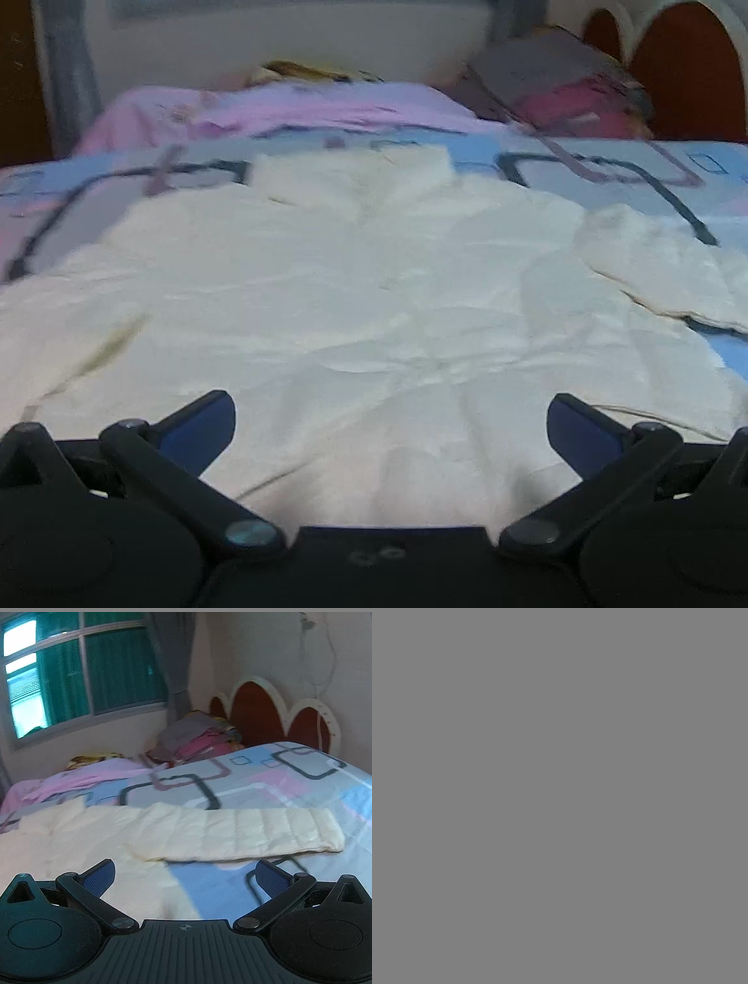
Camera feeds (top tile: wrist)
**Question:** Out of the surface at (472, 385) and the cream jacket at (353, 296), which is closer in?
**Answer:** surface at (472, 385)

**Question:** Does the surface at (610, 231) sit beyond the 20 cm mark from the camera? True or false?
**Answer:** True

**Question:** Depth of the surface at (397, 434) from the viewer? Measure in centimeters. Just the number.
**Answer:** 23.7

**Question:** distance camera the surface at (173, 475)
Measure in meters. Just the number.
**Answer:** 0.075

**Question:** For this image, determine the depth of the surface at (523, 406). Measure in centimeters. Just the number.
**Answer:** 24.9

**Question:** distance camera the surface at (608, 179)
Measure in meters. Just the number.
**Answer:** 0.576

